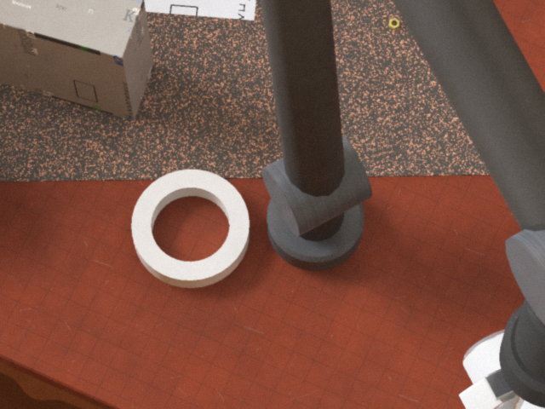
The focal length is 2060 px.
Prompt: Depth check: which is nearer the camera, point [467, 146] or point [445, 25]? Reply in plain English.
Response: That's point [445, 25].

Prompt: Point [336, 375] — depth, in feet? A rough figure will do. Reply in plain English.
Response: I'd estimate 6 feet.

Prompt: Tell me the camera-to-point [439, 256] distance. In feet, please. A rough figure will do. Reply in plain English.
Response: Roughly 7 feet from the viewpoint.

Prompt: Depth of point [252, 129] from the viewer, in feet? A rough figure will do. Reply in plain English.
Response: Close to 7 feet.

